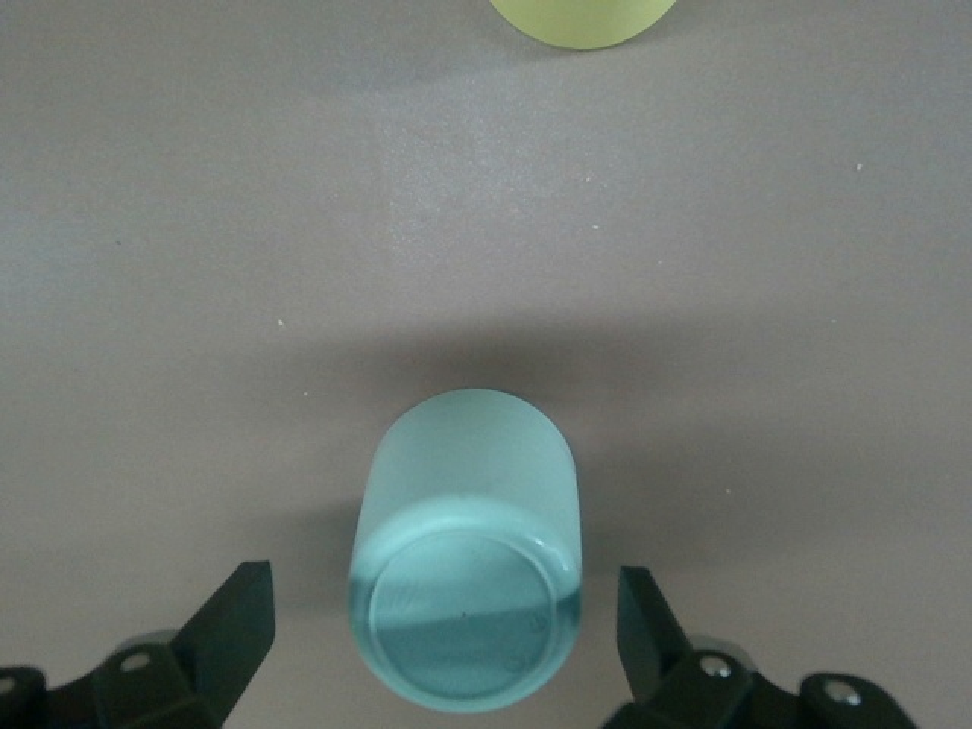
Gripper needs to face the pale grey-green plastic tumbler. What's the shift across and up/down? Move 0.5 cm to the right and 2.3 cm up.
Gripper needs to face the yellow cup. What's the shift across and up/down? Move 3.6 cm to the right and 16.4 cm up.
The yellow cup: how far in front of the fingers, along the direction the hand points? 3.7 cm more.
